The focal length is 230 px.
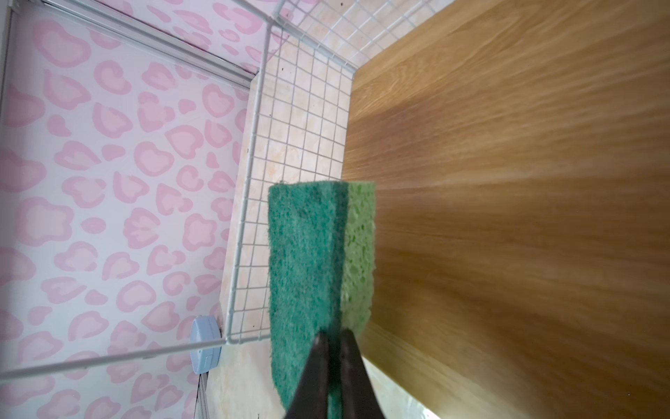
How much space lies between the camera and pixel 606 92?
7.4 centimetres

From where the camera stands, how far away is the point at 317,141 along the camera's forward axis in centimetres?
25.3

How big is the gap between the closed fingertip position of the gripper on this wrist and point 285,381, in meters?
0.050

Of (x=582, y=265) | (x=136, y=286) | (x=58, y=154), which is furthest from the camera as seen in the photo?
(x=136, y=286)

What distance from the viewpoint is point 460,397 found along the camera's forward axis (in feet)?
0.326

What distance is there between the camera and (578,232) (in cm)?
7.6

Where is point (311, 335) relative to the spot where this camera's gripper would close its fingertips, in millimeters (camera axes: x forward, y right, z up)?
(4, -8, 2)

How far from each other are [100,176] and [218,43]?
35.6cm

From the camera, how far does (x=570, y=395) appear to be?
0.073m

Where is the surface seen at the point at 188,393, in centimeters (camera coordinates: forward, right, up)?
(63.7, -39.4, -46.4)

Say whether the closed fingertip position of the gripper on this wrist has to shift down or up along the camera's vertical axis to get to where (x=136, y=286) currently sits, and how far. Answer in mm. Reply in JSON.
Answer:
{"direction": "down", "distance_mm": 115}

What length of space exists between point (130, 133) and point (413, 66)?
60.8 centimetres

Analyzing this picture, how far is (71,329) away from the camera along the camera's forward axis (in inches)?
19.42

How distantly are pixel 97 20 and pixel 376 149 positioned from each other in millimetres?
617

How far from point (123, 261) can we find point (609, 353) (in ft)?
2.360

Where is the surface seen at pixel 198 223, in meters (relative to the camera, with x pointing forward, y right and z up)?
(0.598, -0.343, -0.031)

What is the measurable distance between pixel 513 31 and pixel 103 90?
2.204ft

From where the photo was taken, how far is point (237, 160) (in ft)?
2.054

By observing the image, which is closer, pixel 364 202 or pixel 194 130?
pixel 364 202

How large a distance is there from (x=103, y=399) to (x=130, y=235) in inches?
14.22

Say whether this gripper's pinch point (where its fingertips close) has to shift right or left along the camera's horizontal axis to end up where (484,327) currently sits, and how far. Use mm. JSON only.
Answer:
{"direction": "right", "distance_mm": 62}

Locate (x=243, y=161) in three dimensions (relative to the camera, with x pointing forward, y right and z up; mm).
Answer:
(517, -198, 101)

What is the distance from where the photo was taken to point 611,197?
7.1 centimetres

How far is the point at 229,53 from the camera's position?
51.6 centimetres

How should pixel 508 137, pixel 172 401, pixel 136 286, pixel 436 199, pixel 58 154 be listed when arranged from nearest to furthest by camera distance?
pixel 508 137 < pixel 436 199 < pixel 58 154 < pixel 136 286 < pixel 172 401

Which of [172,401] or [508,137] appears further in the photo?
[172,401]

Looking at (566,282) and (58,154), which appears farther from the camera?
(58,154)
